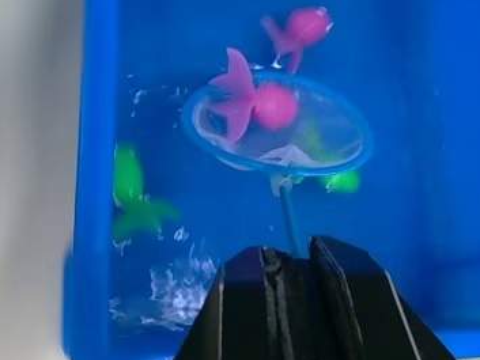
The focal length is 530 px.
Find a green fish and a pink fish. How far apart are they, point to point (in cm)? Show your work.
Green fish: pixel (140, 213), depth ≈ 21.5 cm
Pink fish: pixel (269, 102), depth ≈ 22.6 cm
Difference in the image plane ≈ 7.1 cm
Depth difference = 22.6 - 21.5 = 1.1 cm
Straight-line distance = √(difference in the image plane² + depth difference²) = √(7.1² + 1.1²) = 7.2 cm
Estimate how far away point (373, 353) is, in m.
0.062
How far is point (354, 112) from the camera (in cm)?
24.8
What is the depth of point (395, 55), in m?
0.272
